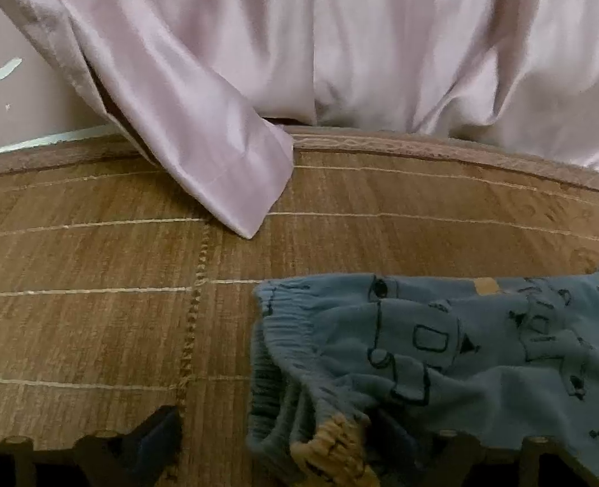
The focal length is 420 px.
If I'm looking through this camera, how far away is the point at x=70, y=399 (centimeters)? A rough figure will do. Around 16 cm.
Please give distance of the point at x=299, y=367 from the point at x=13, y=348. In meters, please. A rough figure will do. Roughly 0.15 m in a straight line.
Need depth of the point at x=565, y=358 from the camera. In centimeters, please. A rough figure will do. Looks like 18 cm.
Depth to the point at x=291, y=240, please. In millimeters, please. Looks like 260 mm.
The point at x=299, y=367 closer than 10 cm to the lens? no
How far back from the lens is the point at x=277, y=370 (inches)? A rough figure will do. Roughly 6 in from the viewpoint.
